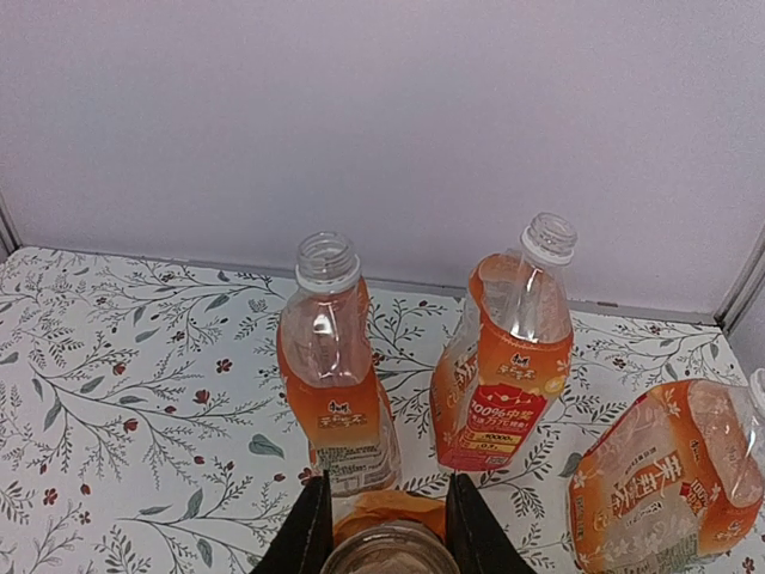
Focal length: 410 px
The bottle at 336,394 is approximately 4.5 cm in width.
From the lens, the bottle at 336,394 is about 18.5 cm away.
